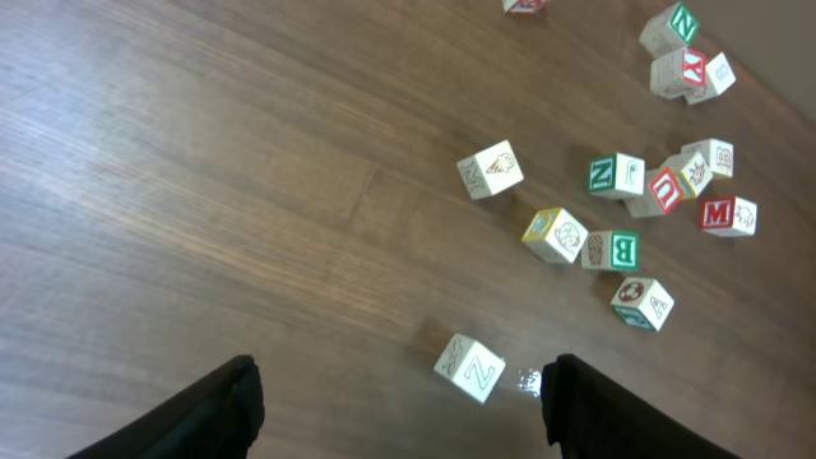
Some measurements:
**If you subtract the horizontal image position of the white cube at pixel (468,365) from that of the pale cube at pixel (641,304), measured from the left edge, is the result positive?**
Yes.

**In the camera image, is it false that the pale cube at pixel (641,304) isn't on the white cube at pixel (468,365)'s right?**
Yes.

